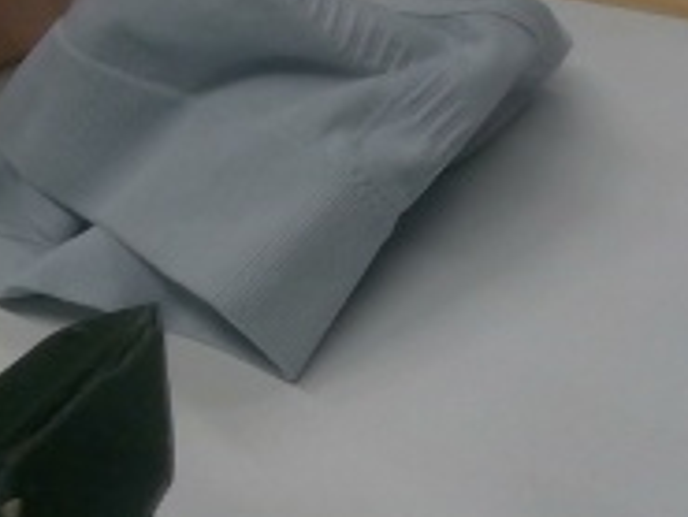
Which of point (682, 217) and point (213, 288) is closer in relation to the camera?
point (213, 288)

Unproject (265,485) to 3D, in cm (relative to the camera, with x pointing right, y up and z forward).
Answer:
(-2.0, -6.1, 21.6)

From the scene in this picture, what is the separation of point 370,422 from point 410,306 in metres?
0.051

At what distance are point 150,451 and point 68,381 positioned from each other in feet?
0.047

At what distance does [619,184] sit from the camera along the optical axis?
1.019 ft

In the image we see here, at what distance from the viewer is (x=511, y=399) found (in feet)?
0.750

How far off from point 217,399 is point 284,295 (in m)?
0.037

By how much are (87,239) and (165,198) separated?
3.5cm

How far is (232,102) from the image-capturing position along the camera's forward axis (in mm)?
265

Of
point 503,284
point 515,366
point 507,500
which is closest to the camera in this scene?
point 507,500

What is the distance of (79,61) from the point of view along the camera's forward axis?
0.919ft

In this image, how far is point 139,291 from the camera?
27.4 cm

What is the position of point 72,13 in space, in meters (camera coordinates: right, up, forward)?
(-0.090, 0.082, 0.287)

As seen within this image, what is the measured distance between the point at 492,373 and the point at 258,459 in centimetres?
7.2

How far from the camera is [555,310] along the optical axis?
0.256m

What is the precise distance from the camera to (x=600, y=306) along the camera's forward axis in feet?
0.838

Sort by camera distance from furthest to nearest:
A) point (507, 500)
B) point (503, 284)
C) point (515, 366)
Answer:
point (503, 284)
point (515, 366)
point (507, 500)

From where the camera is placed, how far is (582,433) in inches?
8.47

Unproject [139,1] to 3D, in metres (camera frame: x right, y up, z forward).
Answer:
(-0.063, 0.080, 0.265)

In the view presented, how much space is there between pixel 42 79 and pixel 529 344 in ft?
0.625

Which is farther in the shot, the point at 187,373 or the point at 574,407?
the point at 187,373

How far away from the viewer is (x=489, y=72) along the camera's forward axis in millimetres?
260

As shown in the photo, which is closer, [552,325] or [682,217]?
[552,325]
